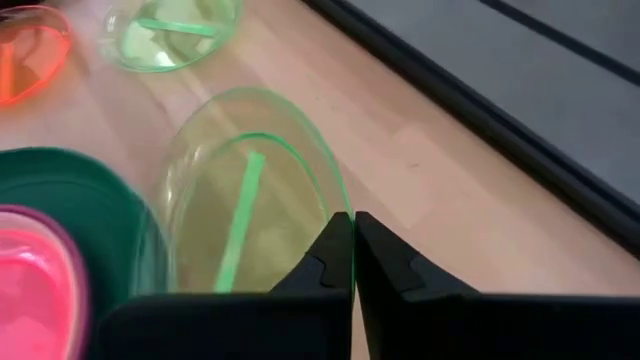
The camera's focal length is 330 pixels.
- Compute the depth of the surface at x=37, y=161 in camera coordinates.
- From the viewpoint of this photo, the surface at x=37, y=161 is 25.2 cm away.
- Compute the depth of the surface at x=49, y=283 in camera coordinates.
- From the viewpoint of this photo, the surface at x=49, y=283 is 22.2 cm away.
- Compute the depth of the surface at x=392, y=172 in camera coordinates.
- From the viewpoint of this photo, the surface at x=392, y=172 is 26.8 cm away.
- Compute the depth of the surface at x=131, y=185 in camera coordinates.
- From the viewpoint of this photo, the surface at x=131, y=185 is 28.3 cm away.
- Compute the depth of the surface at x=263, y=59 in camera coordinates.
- From the viewpoint of this photo, the surface at x=263, y=59 is 33.7 cm away.
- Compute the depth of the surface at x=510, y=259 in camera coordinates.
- From the viewpoint of this photo, the surface at x=510, y=259 is 23.1 cm away.
